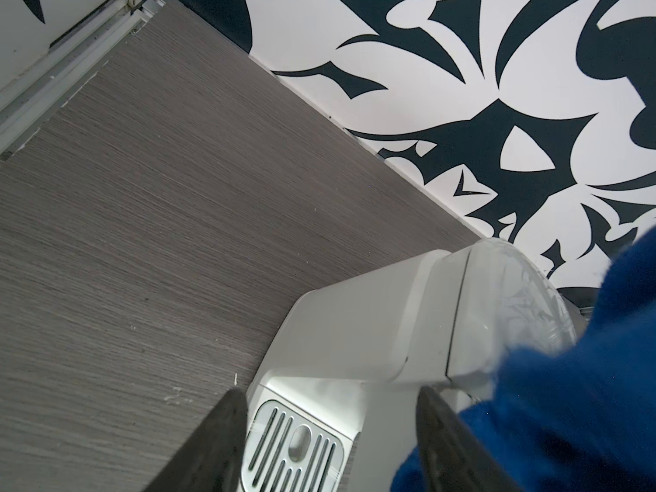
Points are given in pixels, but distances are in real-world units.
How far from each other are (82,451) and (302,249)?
10.11 inches

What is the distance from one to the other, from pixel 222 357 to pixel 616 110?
58.8 cm

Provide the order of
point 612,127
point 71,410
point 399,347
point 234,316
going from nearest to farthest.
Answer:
point 399,347
point 71,410
point 234,316
point 612,127

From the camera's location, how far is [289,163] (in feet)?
1.315

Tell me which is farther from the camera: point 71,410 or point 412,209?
point 412,209

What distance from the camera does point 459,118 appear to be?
0.461m

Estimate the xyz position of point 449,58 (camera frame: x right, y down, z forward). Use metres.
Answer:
(0.165, -0.238, 0.395)

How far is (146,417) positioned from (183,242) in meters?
0.146

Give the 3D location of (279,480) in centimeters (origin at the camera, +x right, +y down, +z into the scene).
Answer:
(-4.2, 19.3, 26.1)

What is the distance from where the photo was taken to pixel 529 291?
0.534 feet

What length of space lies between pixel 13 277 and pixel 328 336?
245mm

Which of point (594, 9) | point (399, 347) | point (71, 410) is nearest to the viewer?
point (399, 347)

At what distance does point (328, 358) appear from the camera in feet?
0.697

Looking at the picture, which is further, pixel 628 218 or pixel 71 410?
pixel 628 218

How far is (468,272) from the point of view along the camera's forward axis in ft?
0.545

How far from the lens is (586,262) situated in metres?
0.681

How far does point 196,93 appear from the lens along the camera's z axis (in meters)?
0.354

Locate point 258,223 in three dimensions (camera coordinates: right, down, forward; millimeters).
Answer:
(-82, -25, 350)

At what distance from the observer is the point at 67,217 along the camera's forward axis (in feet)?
0.820

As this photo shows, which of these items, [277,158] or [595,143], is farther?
[595,143]

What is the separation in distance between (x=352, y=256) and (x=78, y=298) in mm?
298

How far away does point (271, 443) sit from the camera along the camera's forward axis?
0.269m

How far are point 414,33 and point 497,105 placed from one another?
0.165m
